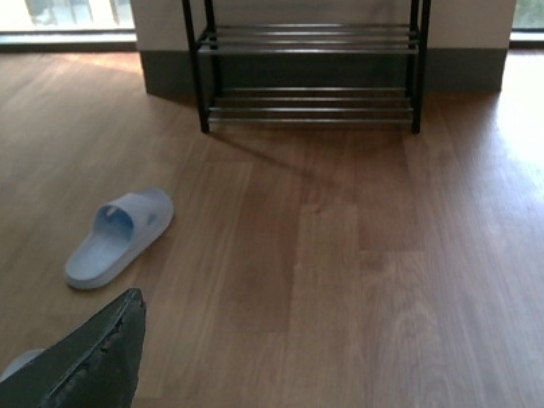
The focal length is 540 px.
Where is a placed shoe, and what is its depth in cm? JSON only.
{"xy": [128, 222], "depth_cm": 87.0}
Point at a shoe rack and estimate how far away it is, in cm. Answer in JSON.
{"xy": [304, 101], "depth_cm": 134.0}
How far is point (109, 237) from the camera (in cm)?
87.3
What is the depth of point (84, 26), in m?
1.721
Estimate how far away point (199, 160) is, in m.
1.124
